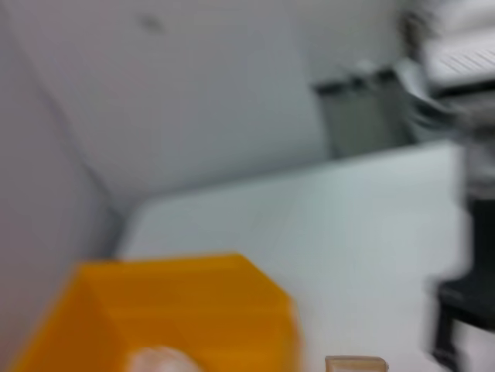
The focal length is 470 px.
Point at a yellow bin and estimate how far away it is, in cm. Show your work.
Pixel: (210, 308)
Edge pixels: (52, 313), (294, 313)
Size in pixels = 294 - 52 = 242 px
Actual size ≈ 22.3 cm
Distance = focal length × actual size / size in pixels = 470 × 22.3 / 242 = 43.3 cm
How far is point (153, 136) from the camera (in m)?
0.761
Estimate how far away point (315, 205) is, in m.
0.624
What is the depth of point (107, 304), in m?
0.494
